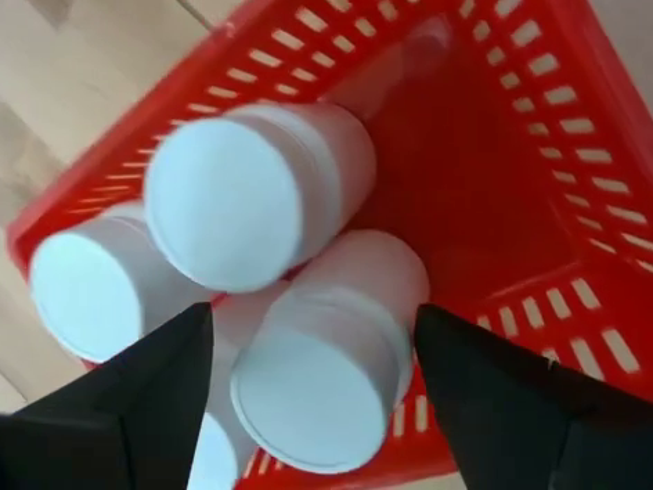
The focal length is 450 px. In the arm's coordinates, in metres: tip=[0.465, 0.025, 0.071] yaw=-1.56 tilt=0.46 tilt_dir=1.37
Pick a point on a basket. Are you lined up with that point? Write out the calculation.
Basket: pixel (534, 197)
Spot straight below the gripper: (316, 323)
Gap right in the picture ≈ 0.046 m
Gap up in the picture ≈ 0.028 m
Picture right, in the arm's axes = (cos(yaw), sin(yaw)) = (cos(-1.56), sin(-1.56)) = (0.011, -1.000)
Picture up, in the arm's axes = (-sin(yaw), cos(yaw)) = (1.000, 0.011)
Move = gap right × picture right + gap up × picture up = 0.046 × (0.011, -1.000) + 0.028 × (1.000, 0.011) = (0.029, -0.046) m
Goal = tip + move = (0.465, 0.025) + (0.029, -0.046) = (0.494, -0.021) m
Distance to move = √(0.029² + (-0.046)²) = 0.054 m
Lined up (within 0.02 m)? 0.054 ≥ 0.02, so no
